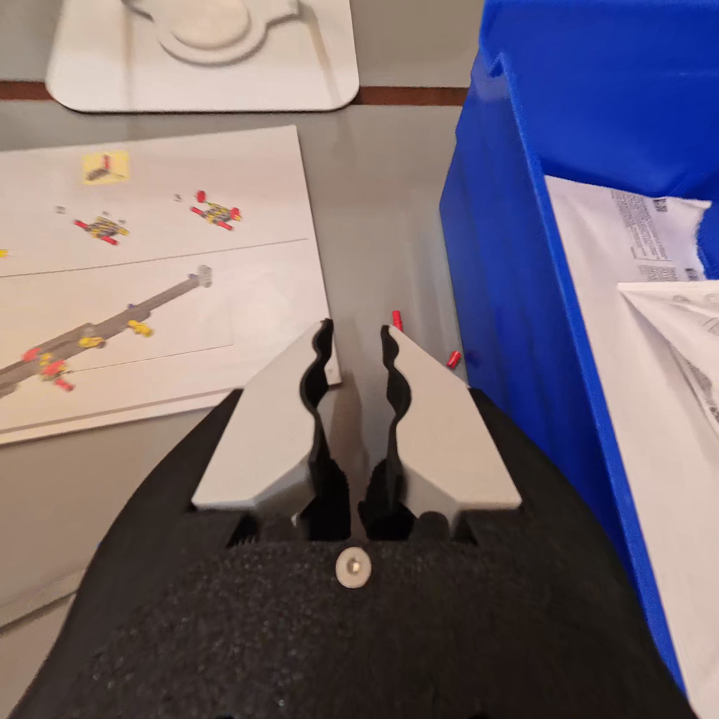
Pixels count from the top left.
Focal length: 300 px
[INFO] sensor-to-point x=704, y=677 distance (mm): 107
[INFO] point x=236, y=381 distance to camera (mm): 173
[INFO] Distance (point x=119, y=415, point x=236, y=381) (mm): 63
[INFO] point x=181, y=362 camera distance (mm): 174
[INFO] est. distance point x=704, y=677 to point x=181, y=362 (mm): 259
